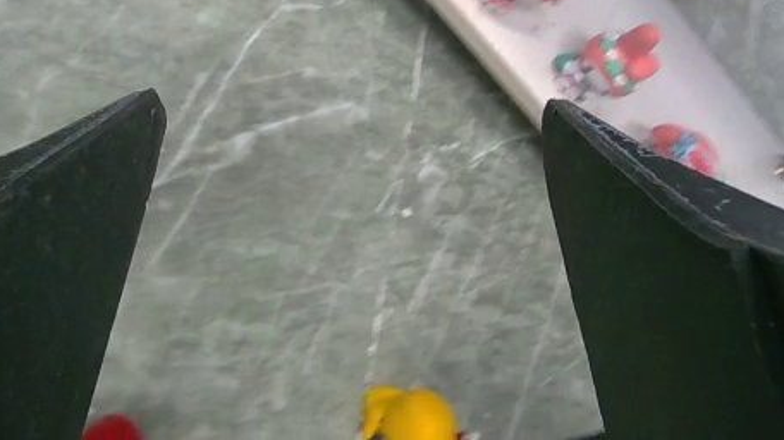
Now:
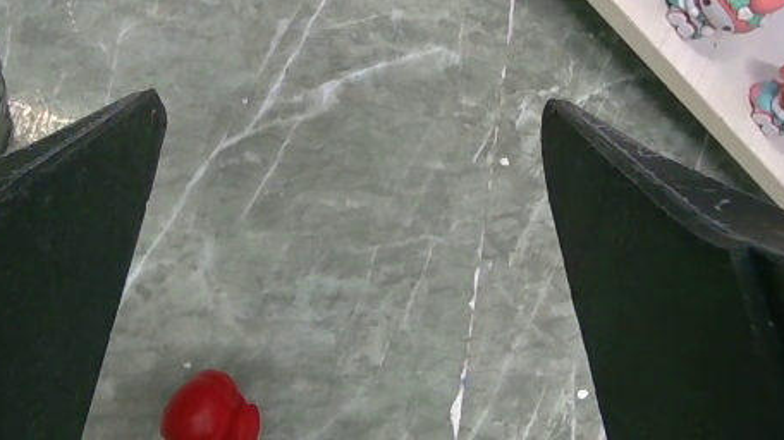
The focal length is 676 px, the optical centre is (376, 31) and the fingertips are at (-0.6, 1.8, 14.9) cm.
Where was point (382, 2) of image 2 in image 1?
[296, 60]
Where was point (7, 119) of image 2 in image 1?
out of view
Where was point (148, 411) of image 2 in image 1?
out of view
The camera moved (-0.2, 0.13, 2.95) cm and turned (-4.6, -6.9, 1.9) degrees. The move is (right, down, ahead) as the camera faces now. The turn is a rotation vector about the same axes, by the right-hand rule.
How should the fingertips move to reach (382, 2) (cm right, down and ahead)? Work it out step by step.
Same point in image 1: (296, 60)
Lens distortion: small
With the camera's turn undone = (296, 60) rotated by (4.6, 6.9, -1.9) degrees = (378, 7)
Shift in y = 7 - 2 = 5 px, too small to triangulate
Depth ≈ 40.3 cm
Right of the camera = (x - centre x) × depth / focal length = (382 - 376) × 40.3 / 676 = 0.4 cm
Down from the camera = (y - centre y) × depth / focal length = (2 - 31) × 40.3 / 676 = -1.7 cm
Offset = (right, down, depth) - fingertips = (0.4, -1.7, 40.3) - (-0.6, 1.8, 14.9) = (1.0, -3.5, 25.4) cm
Would closing now pinch that exact spot? no
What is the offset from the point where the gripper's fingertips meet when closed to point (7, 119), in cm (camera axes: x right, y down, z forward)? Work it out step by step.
Same point in image 1: out of view, so can't triangulate
Depth ≈ 28.3 cm
Right of the camera ≈ -15.6 cm
Down from the camera ≈ 3.7 cm
Offset = (right, down, depth) - fingertips = (-15.6, 3.7, 28.3) - (-0.6, 1.8, 14.9) = (-15.0, 1.9, 13.4) cm
Would closing now pinch that exact spot? no
